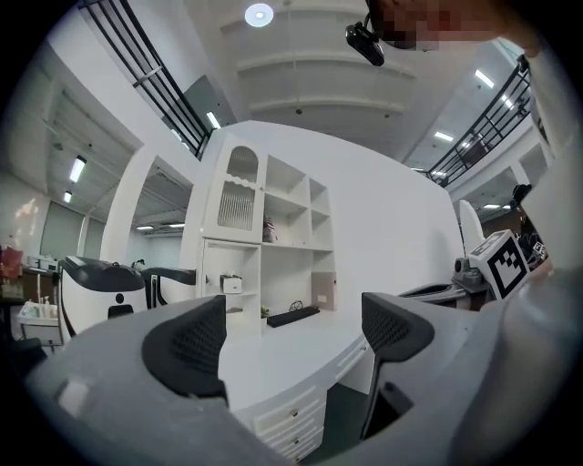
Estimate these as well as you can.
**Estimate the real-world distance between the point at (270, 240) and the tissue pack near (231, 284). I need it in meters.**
0.374 m

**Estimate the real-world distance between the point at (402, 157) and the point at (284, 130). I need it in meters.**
4.461 m

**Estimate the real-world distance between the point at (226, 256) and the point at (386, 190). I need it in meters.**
1.994 m

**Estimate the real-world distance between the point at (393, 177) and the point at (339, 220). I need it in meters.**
1.009 m

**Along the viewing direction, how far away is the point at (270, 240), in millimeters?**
871 mm

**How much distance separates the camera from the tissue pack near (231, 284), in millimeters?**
570 mm

